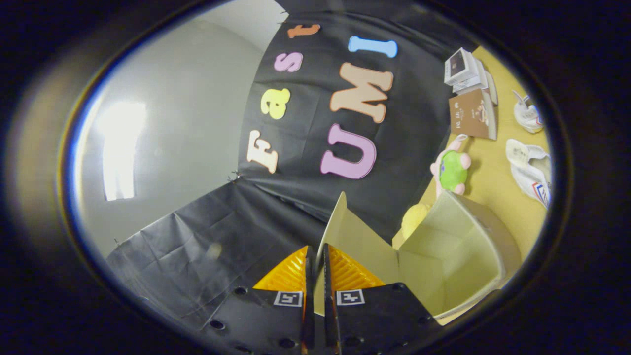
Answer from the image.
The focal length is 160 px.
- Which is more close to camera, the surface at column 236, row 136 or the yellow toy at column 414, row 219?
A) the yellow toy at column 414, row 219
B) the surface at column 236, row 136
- A
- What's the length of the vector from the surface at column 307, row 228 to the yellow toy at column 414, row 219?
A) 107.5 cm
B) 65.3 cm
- B
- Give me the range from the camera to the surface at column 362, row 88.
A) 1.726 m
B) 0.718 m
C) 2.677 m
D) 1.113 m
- B
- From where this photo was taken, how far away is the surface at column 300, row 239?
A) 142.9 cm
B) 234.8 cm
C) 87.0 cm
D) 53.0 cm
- C
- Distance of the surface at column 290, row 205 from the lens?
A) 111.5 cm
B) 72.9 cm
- A
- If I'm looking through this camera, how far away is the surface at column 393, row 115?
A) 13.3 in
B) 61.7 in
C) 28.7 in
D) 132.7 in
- C
